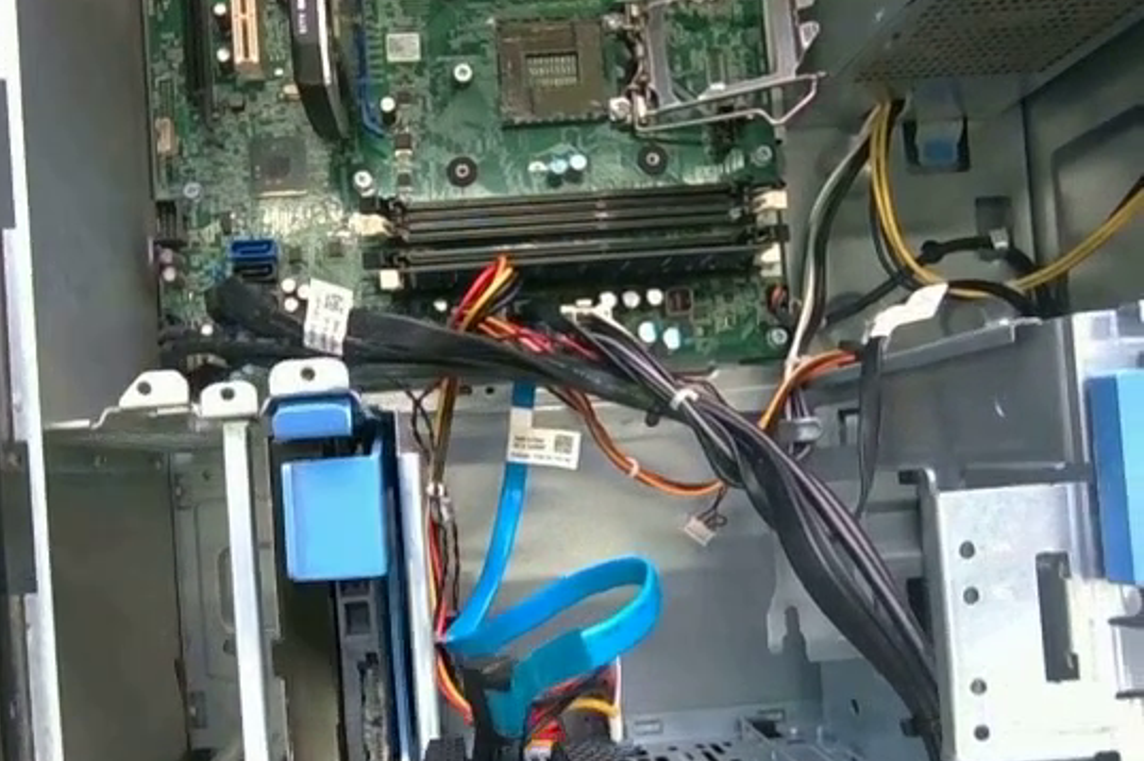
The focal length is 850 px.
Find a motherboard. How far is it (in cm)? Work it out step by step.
Pixel: (390, 113)
Opposite edges: (154, 149), (777, 149)
Apparent span = 777 - 154 = 623 px
Actual span ≈ 24.3 cm
Depth = focal length * actual span / apparent span = 850 * 24.3 / 623 = 33.2 cm
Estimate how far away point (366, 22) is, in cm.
33.2
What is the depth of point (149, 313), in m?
0.310
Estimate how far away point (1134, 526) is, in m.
0.175
